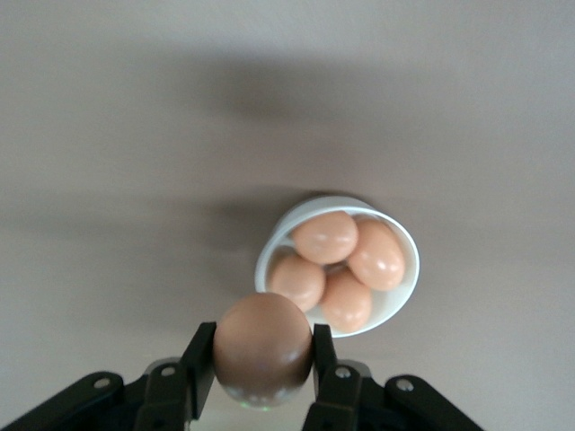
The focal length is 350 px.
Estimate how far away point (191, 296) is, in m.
0.31
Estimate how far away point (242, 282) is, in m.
0.31
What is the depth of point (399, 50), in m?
0.23
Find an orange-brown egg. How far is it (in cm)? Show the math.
Position in the image: (263, 346)
Edge pixels: (262, 294), (262, 407)
Apparent span = 407 − 294 = 113 px
Real span ≈ 4.3 cm
Distance = focal length × real span ÷ apparent span = 350 × 4.3 ÷ 113 = 13.3 cm
